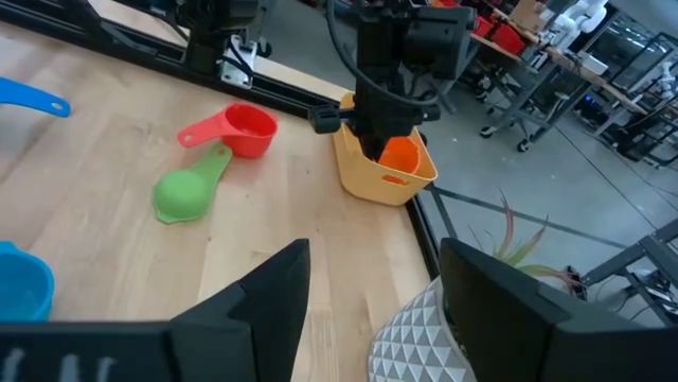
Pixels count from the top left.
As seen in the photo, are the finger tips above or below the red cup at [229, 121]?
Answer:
Below.
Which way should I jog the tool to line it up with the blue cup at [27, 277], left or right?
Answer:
Left.
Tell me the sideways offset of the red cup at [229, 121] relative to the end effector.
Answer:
16.5cm left.
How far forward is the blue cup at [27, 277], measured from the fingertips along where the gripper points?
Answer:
~11.8cm.
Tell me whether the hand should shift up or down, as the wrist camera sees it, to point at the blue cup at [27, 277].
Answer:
Down.
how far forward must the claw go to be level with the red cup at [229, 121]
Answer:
~38.3cm.
